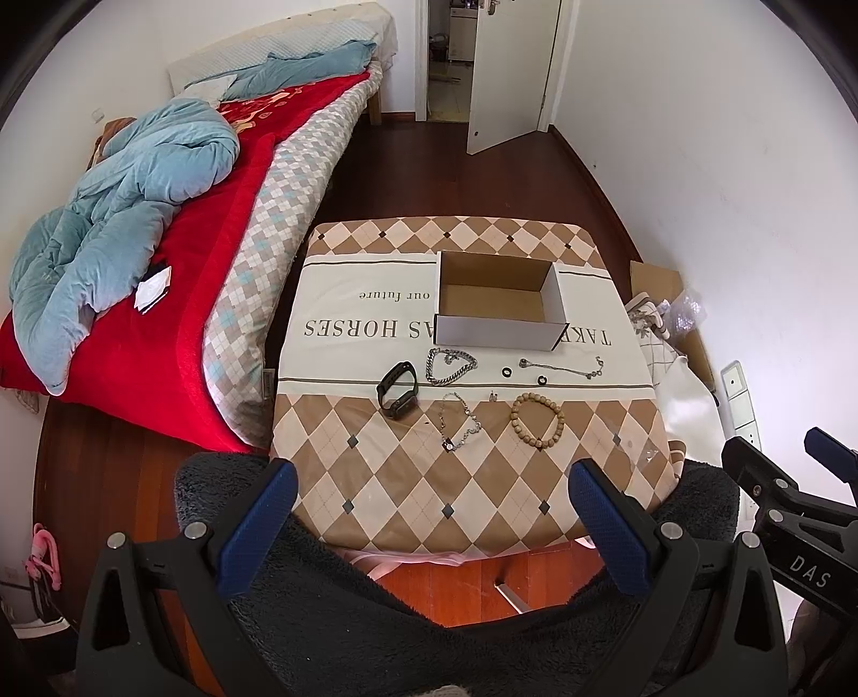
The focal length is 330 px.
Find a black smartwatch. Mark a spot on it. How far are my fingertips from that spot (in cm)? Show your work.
Where the fingertips would meet: pixel (430, 449), depth ≈ 13.1 cm
Black smartwatch: pixel (406, 402), depth ≈ 41.2 cm
Ahead = object depth − fingertip depth = 41.2 − 13.1 = 28.1 cm
Right of the fingertips ≈ -3.1 cm
Down from the fingertips ≈ 1.5 cm
Straight-line distance = √(ahead² + right² + down²) = √(28.1² + (-3.1)² + 1.5²) = 28.3 cm
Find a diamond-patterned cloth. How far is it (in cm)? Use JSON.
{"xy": [382, 487], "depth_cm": 37.4}
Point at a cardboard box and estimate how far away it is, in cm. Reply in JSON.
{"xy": [663, 284], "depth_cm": 84.2}
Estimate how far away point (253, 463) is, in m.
0.363
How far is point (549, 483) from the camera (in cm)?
37.8
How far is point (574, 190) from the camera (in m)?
1.456
